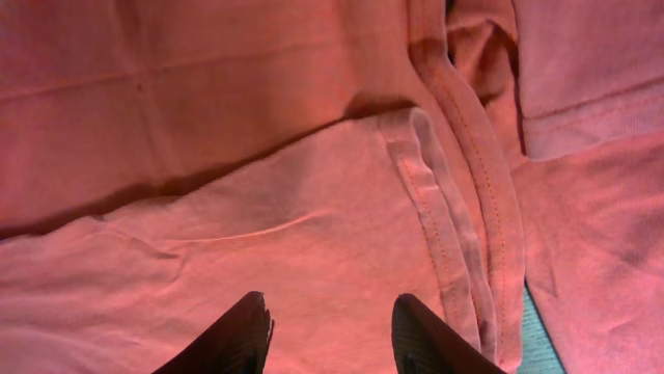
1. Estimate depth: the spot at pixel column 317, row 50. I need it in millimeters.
roughly 135 millimeters
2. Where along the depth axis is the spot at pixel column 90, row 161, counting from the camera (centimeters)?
roughly 15.8 centimeters
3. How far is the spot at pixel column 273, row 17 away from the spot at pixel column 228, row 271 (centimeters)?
roughly 11.4 centimeters
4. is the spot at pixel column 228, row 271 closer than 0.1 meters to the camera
no
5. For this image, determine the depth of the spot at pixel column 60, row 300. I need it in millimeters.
roughly 169 millimeters
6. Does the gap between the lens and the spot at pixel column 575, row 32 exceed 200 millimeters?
no
